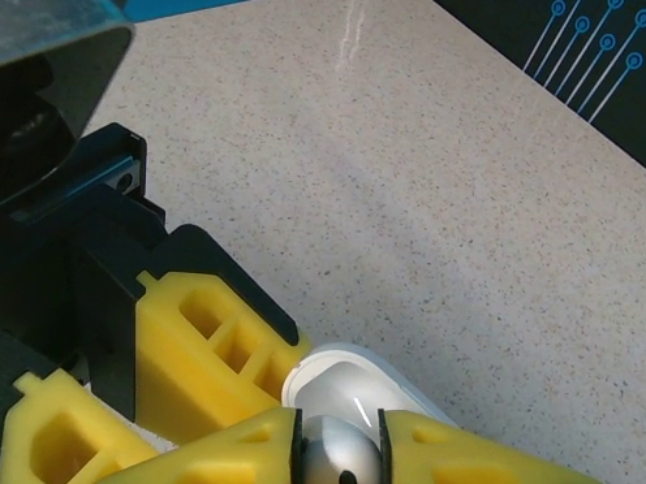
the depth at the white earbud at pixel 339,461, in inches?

Approximately 3.2 in.

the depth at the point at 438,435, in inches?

Approximately 3.1 in.

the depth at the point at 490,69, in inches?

Approximately 25.5 in.

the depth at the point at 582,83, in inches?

Approximately 23.6 in.

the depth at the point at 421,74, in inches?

Approximately 24.3 in.

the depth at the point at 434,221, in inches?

Approximately 18.7 in.

